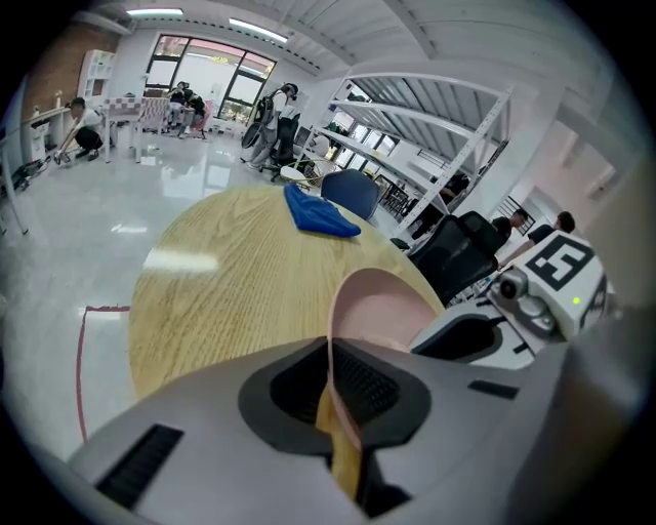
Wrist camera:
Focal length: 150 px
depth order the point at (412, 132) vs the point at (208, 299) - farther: The point at (412, 132).
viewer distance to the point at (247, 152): 2156 mm.
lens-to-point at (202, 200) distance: 175 mm.
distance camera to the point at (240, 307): 120 mm.
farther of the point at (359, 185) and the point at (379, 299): The point at (359, 185).
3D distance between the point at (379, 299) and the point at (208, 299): 187 mm.
